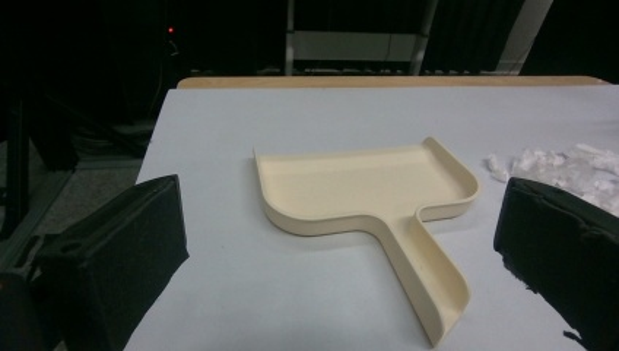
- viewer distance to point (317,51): 1.74 m
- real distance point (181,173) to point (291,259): 0.13 m
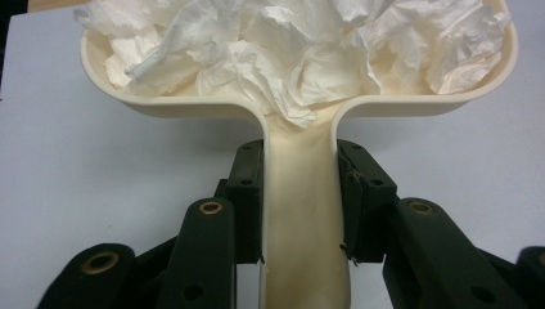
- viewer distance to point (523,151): 0.20 m
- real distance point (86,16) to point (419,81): 0.14 m
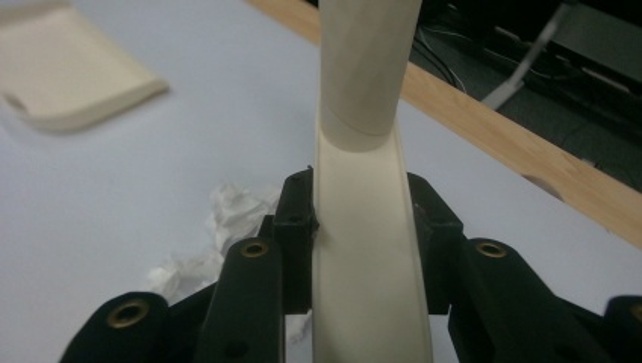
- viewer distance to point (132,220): 0.21 m
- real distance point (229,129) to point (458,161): 0.19 m
